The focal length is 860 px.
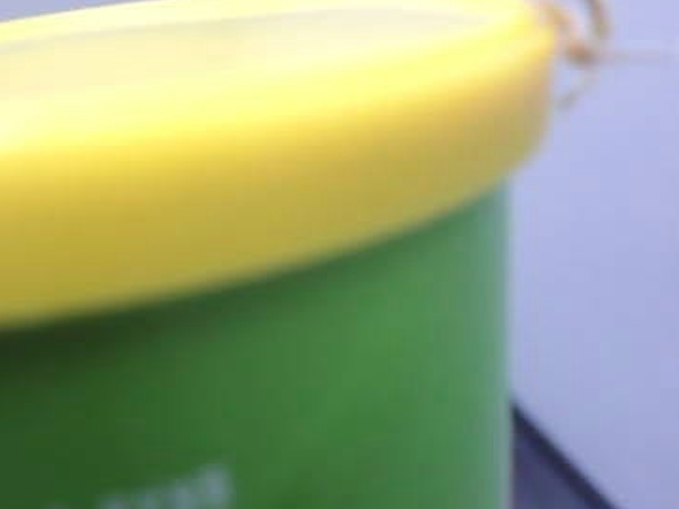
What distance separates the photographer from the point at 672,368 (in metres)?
0.998

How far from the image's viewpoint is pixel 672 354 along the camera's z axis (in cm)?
98.8

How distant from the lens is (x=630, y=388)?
3.633 ft

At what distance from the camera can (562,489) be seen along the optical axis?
136.4 centimetres

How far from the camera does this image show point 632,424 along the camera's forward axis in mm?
1134

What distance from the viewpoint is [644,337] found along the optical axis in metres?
1.032
